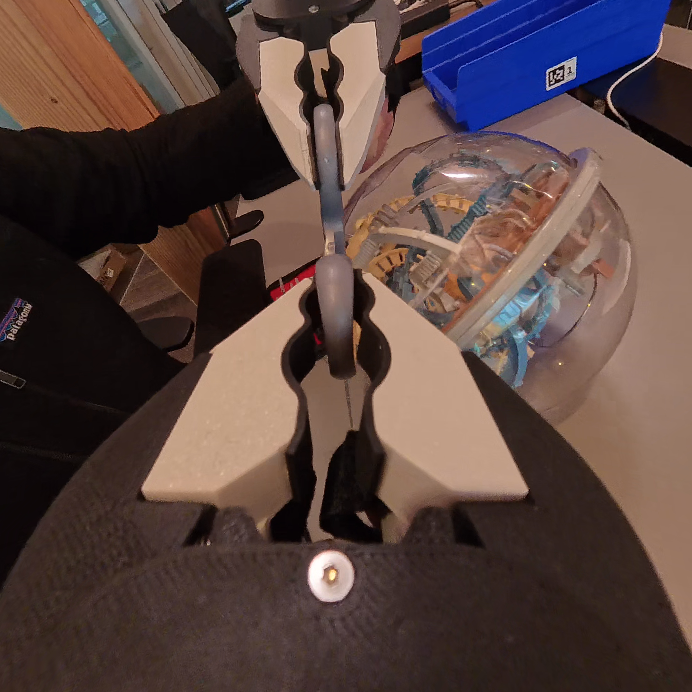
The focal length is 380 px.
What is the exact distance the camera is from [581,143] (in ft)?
1.527

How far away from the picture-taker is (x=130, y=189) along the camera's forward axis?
15.87 inches

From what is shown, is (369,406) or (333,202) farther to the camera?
(333,202)

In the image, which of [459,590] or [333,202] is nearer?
[459,590]

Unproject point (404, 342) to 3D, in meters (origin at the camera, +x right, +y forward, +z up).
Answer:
(0.015, 0.098, 0.002)

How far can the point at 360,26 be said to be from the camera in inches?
7.56

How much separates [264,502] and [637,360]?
33.0cm

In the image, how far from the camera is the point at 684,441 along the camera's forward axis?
26.3cm

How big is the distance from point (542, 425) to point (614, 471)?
24.4 centimetres

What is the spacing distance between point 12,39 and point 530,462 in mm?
912

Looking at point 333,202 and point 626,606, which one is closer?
point 626,606

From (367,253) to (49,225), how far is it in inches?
14.06

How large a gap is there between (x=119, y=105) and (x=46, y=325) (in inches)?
24.42

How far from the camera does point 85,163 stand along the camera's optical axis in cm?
37.2

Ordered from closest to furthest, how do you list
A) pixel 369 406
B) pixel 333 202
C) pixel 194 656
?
pixel 194 656, pixel 369 406, pixel 333 202

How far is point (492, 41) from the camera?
634 mm

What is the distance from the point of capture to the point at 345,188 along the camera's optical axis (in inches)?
6.81

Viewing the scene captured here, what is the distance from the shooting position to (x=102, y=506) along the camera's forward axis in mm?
62

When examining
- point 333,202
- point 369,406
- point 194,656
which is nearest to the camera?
point 194,656

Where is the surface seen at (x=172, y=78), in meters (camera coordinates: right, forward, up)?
(-1.920, 3.923, 2.968)

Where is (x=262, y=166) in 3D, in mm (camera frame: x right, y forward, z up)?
(-89, 388, 192)

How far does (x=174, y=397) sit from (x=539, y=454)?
2.84 inches

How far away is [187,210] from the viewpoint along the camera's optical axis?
0.447 metres
